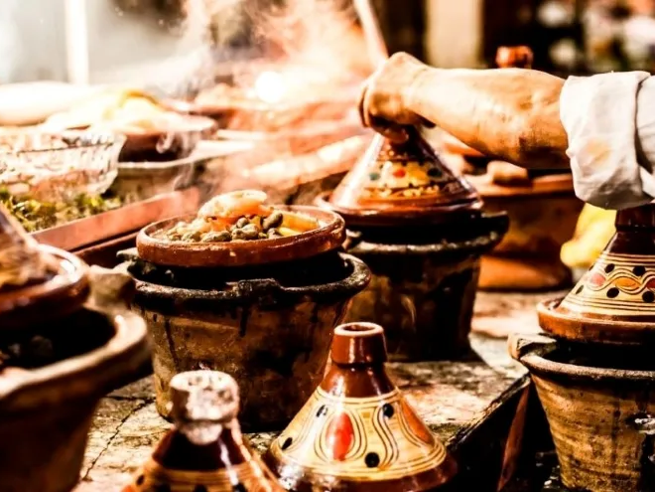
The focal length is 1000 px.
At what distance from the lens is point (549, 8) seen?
10.5m

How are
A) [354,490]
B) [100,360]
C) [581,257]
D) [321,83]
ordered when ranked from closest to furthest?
[100,360] < [354,490] < [581,257] < [321,83]

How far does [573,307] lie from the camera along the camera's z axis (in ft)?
8.65

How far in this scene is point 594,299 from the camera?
2605 mm

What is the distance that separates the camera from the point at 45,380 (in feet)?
4.53

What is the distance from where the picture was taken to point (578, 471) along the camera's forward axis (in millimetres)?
2704

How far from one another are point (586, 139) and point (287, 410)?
105 cm

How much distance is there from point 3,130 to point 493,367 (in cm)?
200

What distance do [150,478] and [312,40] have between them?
4988 millimetres

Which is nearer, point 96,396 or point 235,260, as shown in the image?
point 96,396

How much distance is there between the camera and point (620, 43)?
399 inches

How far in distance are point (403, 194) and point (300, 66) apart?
2967 millimetres

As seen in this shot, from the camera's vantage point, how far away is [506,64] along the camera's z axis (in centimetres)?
362

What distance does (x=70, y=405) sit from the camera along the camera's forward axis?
57.4 inches

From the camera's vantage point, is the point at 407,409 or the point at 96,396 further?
the point at 407,409

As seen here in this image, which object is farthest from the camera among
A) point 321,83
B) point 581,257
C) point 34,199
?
point 321,83

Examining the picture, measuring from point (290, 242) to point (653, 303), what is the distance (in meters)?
0.93

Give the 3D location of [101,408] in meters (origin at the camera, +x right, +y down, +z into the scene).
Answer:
(-0.64, 0.46, 2.80)

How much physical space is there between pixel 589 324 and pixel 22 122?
8.80ft

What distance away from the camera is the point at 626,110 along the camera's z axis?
197cm

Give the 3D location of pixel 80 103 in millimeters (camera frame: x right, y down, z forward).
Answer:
(-1068, -615, 4280)

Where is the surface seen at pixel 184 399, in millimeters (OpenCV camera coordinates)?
(-237, 252, 1637)

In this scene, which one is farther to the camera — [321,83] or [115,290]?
[321,83]
